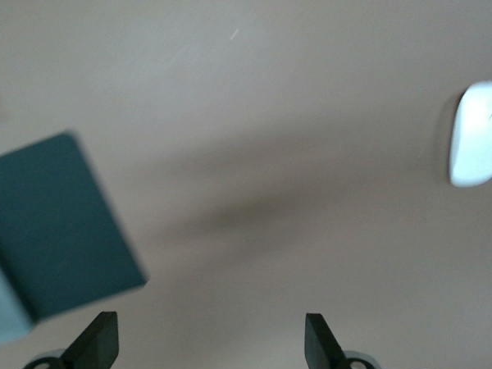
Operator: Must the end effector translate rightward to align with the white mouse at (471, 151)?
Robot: yes
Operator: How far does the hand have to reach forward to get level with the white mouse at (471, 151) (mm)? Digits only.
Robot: 225
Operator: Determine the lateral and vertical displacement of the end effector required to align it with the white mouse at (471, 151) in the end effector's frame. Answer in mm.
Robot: right: 297 / up: 102
